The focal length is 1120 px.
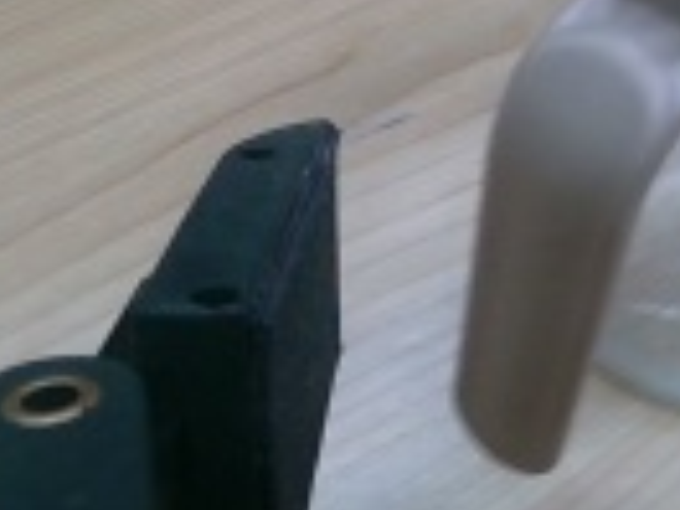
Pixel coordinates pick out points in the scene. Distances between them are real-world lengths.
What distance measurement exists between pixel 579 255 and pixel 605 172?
11 mm

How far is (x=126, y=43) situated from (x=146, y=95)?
1.6 cm

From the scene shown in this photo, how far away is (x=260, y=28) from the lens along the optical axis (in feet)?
0.789

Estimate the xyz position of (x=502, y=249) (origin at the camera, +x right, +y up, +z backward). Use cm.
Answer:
(1.8, 0.1, -12.4)

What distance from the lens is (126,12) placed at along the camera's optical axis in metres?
0.245

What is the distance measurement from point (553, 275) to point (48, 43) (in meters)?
0.153

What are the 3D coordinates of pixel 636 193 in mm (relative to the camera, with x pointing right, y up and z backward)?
(30, 6, -111)

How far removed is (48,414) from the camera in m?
0.072

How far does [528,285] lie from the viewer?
125 mm

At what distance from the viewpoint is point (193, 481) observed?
8.0cm

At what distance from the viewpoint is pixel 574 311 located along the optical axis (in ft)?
0.410

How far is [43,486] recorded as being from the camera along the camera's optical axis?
2.54 inches

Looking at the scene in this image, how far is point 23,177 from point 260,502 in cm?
15.2

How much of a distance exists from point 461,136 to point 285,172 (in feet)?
0.420

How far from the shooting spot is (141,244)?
0.682 ft

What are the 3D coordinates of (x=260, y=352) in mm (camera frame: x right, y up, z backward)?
(-5, -6, -76)

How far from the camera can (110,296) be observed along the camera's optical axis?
0.202m
